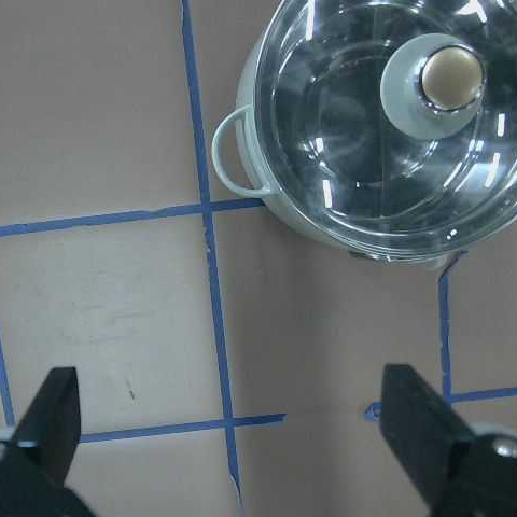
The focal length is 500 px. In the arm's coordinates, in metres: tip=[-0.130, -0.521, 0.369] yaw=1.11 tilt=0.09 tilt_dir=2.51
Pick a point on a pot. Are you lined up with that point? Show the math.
Pot: at (415, 123)
Spot straight below the gripper: (207, 251)
Error right in the image ≈ 0.137 m
Error up in the image ≈ 0.104 m
Image right, in the arm's axes = (cos(yaw), sin(yaw)) = (cos(1.11), sin(1.11)) = (0.445, 0.896)
Image up, in the arm's axes = (-sin(yaw), cos(yaw)) = (-0.896, 0.445)
Move = error right × image right + error up × image up = 0.137 × (0.445, 0.896) + 0.104 × (-0.896, 0.445) = (-0.032, 0.169) m
Goal = tip + move = (-0.130, -0.521) + (-0.032, 0.169) = (-0.162, -0.352) m
Distance to move = √((-0.032)² + 0.169²) = 0.172 m
Lined up (within 0.02 m)? 0.172 ≥ 0.02, so no
